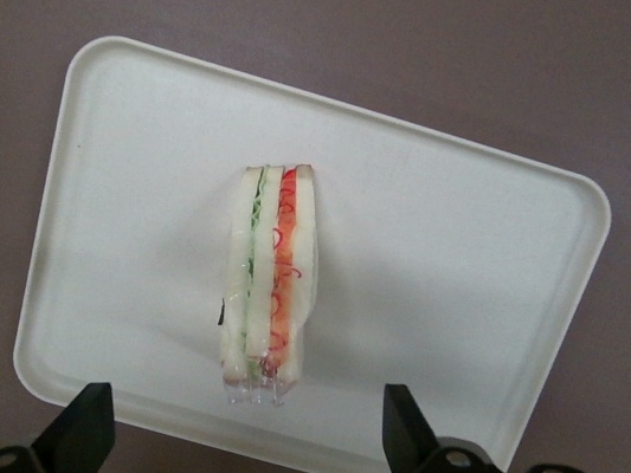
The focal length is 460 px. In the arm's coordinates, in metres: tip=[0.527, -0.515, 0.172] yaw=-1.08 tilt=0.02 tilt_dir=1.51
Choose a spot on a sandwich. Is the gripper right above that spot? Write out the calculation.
Sandwich: pixel (272, 290)
Where the gripper would land: (265, 317)
Error right in the image ≈ 0.003 m
Error up in the image ≈ 0.013 m
Image right, in the arm's axes = (cos(yaw), sin(yaw)) = (cos(-1.08), sin(-1.08)) = (0.471, -0.882)
Image up, in the arm's axes = (-sin(yaw), cos(yaw)) = (0.882, 0.471)
Move = error right × image right + error up × image up = 0.003 × (0.471, -0.882) + 0.013 × (0.882, 0.471) = (0.013, 0.003) m
Goal = tip + move = (0.527, -0.515) + (0.013, 0.003) = (0.540, -0.512) m
Distance to move = √(0.013² + 0.003²) = 0.013 m
Lined up (within 0.02 m)? 0.013 < 0.02, so yes
